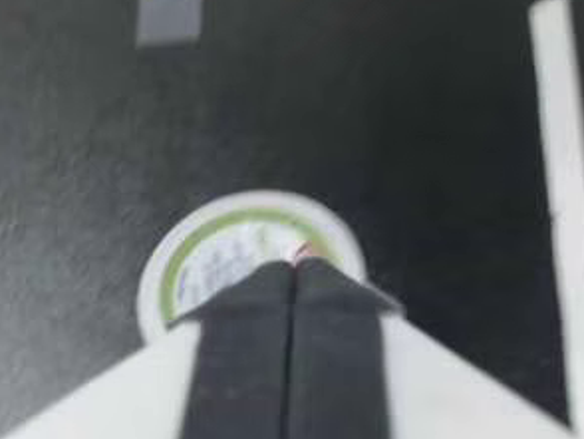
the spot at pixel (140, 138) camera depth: 0.35 m
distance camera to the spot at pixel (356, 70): 0.35 m
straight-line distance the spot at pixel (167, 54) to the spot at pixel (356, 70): 0.05 m
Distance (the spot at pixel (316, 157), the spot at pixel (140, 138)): 0.05 m
